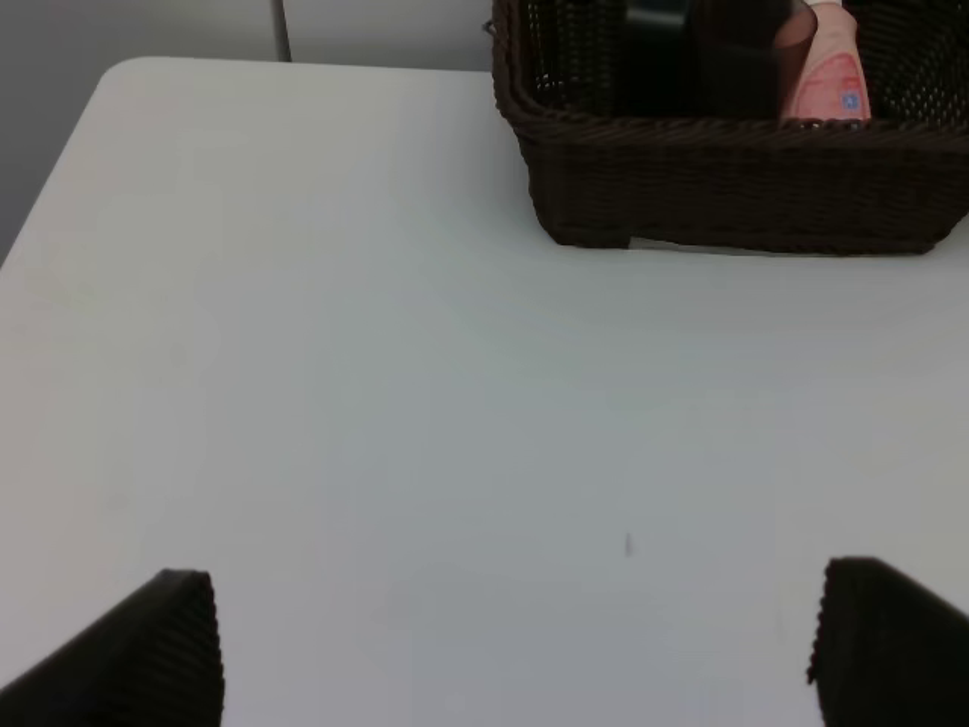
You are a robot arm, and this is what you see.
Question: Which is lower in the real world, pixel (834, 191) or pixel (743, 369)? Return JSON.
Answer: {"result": "pixel (743, 369)"}

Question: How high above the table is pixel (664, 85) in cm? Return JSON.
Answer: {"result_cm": 7}

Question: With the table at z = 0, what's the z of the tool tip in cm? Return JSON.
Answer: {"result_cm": 26}

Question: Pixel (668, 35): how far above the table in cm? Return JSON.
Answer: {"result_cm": 10}

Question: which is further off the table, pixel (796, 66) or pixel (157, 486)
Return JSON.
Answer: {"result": "pixel (796, 66)"}

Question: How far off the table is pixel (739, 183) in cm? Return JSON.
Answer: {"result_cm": 6}

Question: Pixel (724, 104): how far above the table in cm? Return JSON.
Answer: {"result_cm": 6}

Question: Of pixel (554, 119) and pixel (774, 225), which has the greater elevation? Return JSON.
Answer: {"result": "pixel (554, 119)"}

